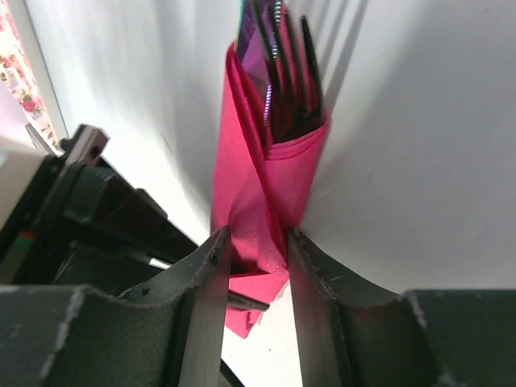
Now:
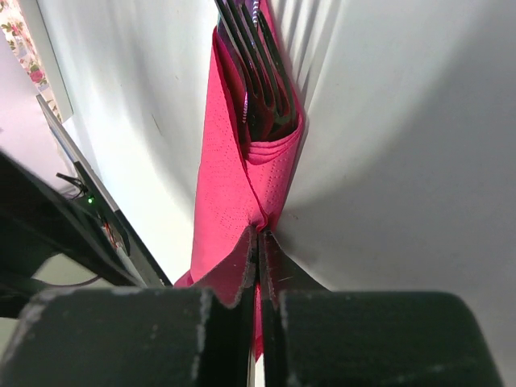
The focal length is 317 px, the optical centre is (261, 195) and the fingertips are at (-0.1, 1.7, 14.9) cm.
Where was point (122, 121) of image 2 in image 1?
[129, 141]
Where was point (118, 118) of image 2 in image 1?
[124, 139]
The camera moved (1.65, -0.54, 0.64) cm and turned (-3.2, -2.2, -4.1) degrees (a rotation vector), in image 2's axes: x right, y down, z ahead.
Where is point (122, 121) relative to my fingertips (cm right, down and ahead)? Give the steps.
Same point in image 1: (129, 141)
Lens distortion: small
Corrected for the turn = (129, 141) rotated by (3.2, 2.2, 4.1) degrees = (146, 115)
Disparity in x = 146 - 122 = 24 px
Pixels from centre = 146 - 261 = -115 px
Depth = (focal length × move right - pixels from centre × move ahead) / disparity = (317 × 1.65 - (-115) × 0.64) / 24 = (523.05 - (-73.6)) / 24 = 596.65 / 24 = 24.9 cm
Right of the camera = (x - centre x) × depth / focal length = (122 - 261) × 24.9 / 317 = -10.9 cm
Down from the camera = (y - centre y) × depth / focal length = (121 - 195) × 24.9 / 317 = -5.8 cm
From the fingertips = (right, down, depth) - fingertips = (-10.9, -5.8, 24.9) - (-0.1, 1.7, 14.9) = (-10.8, -7.5, 10.0) cm
Would the fingertips close on that exact spot? no
